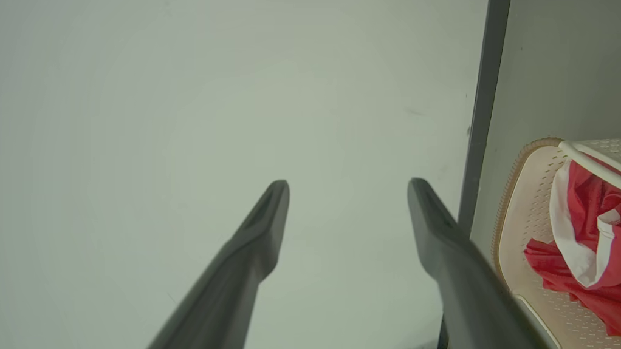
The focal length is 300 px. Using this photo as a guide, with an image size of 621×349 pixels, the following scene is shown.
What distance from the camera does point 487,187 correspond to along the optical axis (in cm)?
64.5

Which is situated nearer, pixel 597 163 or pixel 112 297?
pixel 597 163

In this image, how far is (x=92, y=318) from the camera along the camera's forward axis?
701 mm

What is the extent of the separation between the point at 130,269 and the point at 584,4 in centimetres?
93.0

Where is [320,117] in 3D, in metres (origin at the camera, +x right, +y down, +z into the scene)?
(0.021, -0.110, 0.576)

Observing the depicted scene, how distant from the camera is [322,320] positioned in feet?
2.77

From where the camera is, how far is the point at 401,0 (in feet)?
1.62

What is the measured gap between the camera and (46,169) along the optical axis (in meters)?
0.52

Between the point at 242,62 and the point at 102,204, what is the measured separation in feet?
1.23

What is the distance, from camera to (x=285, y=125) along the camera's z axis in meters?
0.57

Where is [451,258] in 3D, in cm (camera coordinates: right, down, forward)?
(3.5, 2.1, 7.1)

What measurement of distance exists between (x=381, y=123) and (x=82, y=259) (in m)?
0.67

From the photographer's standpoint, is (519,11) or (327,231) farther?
(327,231)

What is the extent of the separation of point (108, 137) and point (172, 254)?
0.933 ft

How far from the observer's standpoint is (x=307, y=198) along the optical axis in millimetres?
671

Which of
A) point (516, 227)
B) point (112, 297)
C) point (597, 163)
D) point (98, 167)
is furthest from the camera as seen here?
point (112, 297)

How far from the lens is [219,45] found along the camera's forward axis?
1.576ft

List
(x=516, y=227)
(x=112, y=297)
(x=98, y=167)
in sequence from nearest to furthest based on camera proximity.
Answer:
(x=516, y=227) < (x=98, y=167) < (x=112, y=297)

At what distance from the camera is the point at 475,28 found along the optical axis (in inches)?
21.25

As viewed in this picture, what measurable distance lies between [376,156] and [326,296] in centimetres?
44.3

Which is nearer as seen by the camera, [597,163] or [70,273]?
[597,163]

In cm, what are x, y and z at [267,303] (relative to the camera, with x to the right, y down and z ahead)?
(-11.6, 35.7, 82.7)

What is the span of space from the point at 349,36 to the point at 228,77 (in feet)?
0.71
